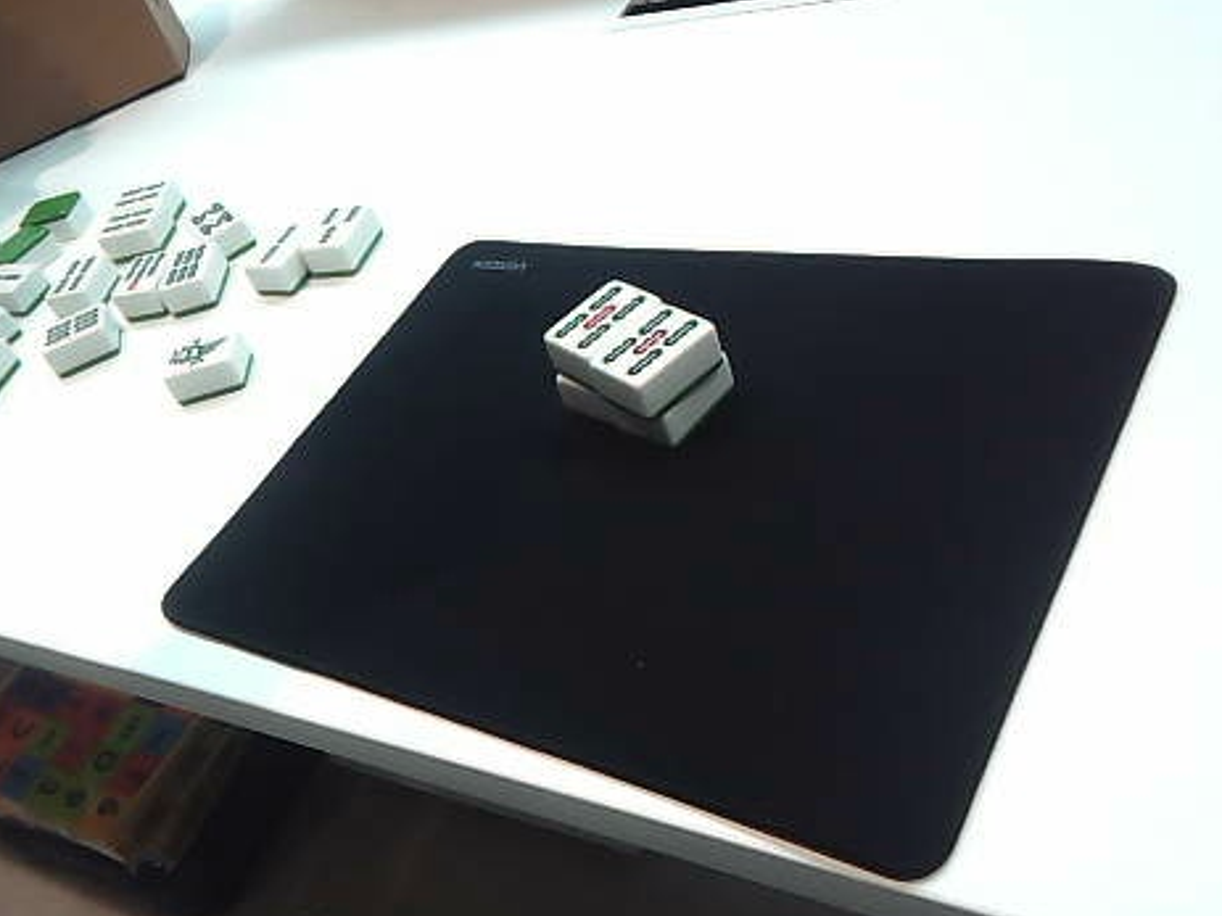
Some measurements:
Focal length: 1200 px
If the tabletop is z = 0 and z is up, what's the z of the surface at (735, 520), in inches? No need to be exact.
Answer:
Approx. 0 inches
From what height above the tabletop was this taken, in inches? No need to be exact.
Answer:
Approx. 14 inches
